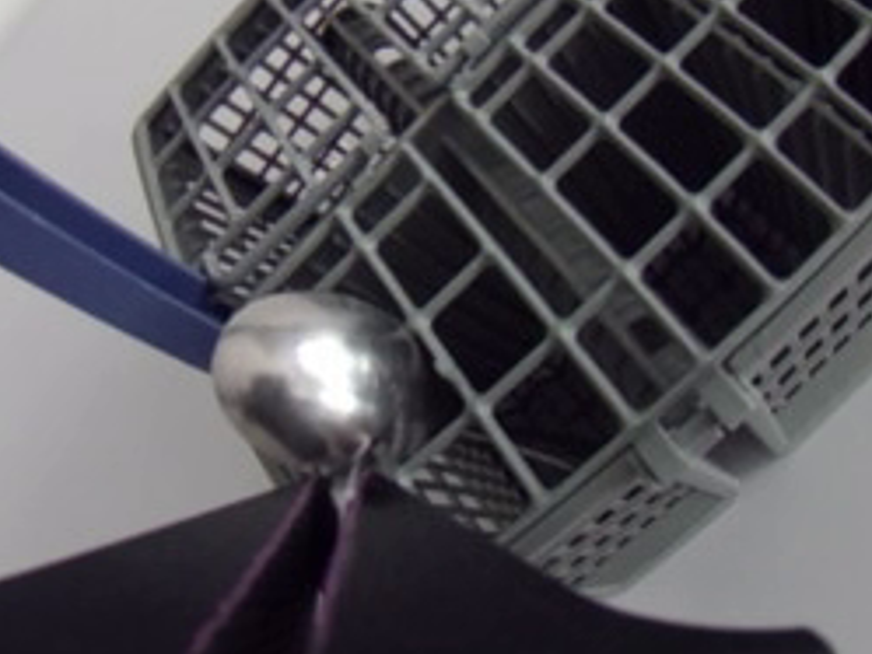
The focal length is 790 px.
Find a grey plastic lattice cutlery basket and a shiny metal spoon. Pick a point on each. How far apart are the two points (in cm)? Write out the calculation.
Grey plastic lattice cutlery basket: at (754, 106), depth ≈ 11.3 cm
Shiny metal spoon: at (306, 382), depth ≈ 11.3 cm
Gap across the image ≈ 8.2 cm
Depth gap = 11.3 − 11.3 = 0.0 cm
Total distance = √(gap across the image² + depth gap²) = √(8.2² + 0.0²) = 8.2 cm
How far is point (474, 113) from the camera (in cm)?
13.5
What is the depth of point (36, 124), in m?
0.499
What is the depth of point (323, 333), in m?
0.116
